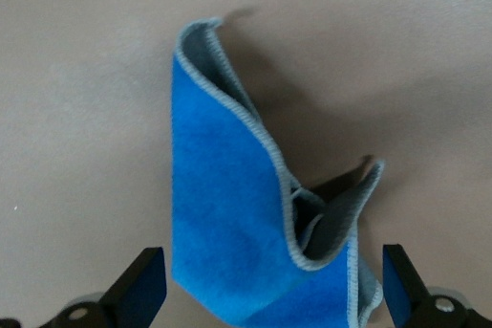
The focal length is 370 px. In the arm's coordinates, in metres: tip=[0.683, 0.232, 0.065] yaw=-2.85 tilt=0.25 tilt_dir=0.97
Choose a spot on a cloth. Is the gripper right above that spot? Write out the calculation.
Cloth: pixel (231, 210)
Going straight down, the gripper lands at: (280, 240)
Offset right in the image ≈ -0.034 m
Offset up in the image ≈ -0.003 m
Image right, in the arm's axes = (cos(yaw), sin(yaw)) = (cos(-2.85), sin(-2.85)) = (-0.958, -0.287)
Image up, in the arm's axes = (-sin(yaw), cos(yaw)) = (0.287, -0.958)
Move = offset right × image right + offset up × image up = -0.034 × (-0.958, -0.287) + (-0.003) × (0.287, -0.958) = (0.032, 0.013) m
Target = tip + move = (0.683, 0.232) + (0.032, 0.013) = (0.715, 0.245) m
Length of the move = √(0.032² + 0.013²) = 0.035 m
Lined up (within 0.02 m)? 0.035 ≥ 0.02, so no
